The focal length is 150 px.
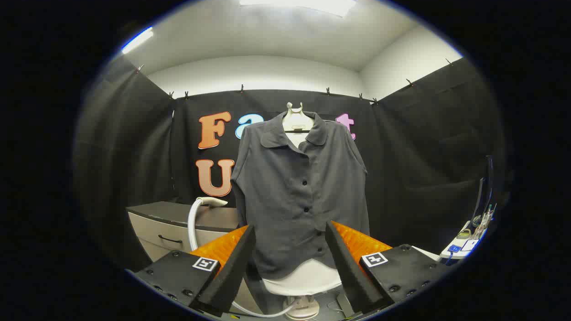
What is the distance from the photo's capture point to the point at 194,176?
1.032m

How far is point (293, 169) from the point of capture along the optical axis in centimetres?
47.2

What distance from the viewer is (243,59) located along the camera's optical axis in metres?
1.837

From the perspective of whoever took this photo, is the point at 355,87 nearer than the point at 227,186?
No

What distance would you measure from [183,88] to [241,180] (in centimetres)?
220.5

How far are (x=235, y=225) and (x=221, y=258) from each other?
0.410 m

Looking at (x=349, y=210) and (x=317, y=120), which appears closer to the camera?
(x=349, y=210)

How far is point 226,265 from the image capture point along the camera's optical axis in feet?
0.223

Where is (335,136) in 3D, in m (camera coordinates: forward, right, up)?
(0.523, 0.182, 0.102)

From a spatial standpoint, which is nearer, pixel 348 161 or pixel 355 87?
pixel 348 161

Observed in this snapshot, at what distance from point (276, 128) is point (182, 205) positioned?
2.178 ft

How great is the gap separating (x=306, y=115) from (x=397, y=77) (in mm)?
2061

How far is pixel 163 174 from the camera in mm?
885

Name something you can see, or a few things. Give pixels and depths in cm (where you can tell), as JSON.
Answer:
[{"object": "low grey cabinet", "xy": [170, 227], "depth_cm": 36.3}, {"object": "white hanger", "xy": [298, 119]}, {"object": "dark grey button-up shirt", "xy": [299, 195], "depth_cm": 44.9}]

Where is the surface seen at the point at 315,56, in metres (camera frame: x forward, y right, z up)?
(1.994, 0.514, 2.126)

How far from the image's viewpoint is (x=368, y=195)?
1096 mm

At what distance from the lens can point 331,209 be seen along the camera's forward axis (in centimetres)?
44.4

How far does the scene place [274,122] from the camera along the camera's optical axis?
0.515m
